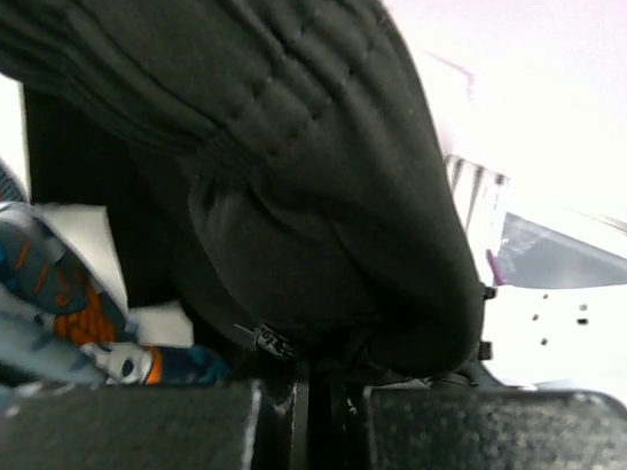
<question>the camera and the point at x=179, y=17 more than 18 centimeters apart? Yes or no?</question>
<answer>No</answer>
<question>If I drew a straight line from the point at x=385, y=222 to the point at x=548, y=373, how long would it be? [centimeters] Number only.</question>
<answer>26.3</answer>
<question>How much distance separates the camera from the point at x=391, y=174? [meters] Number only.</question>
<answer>0.083</answer>
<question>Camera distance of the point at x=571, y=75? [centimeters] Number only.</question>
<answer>47.5</answer>
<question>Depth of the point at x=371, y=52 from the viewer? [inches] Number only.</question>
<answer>3.2</answer>
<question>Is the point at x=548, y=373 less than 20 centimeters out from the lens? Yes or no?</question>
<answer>No</answer>
